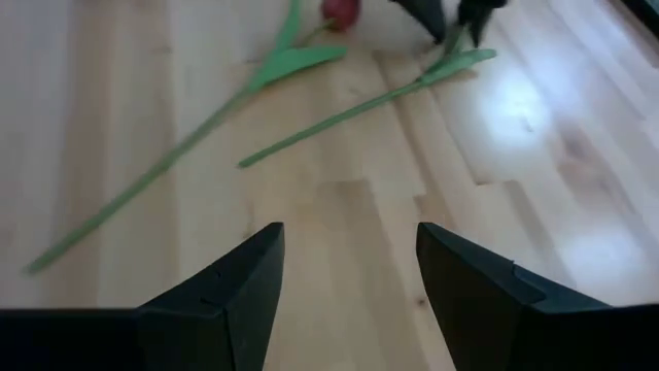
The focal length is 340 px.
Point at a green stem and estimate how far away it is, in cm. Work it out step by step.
Position in the image: (163, 165)
Edge pixels: (29, 274), (250, 93)
Size in pixels = sqrt((250 - 29)^2 + (274 - 93)^2) = 286 px
Physical size: about 18.6 cm
Distance from the camera = focal length * physical size / size in pixels = 340 * 18.6 / 286 = 22.1 cm
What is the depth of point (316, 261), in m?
0.221
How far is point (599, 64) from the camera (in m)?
0.382
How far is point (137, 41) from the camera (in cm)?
28.2
